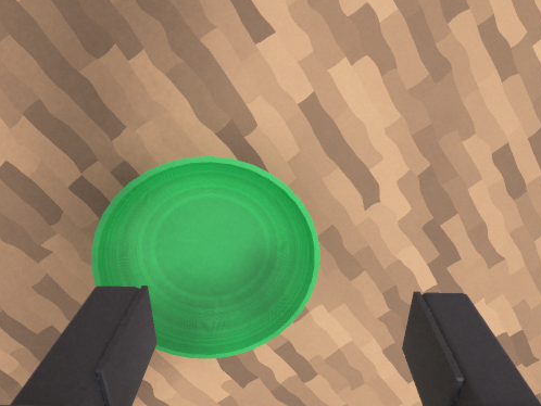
The bowl at [210, 254] sits 136 mm from the gripper's fingertips.
In gripper coordinates, the offset from the fingertips to the surface at [466, 37] is 107 mm right, 70 mm up and 159 mm forward.
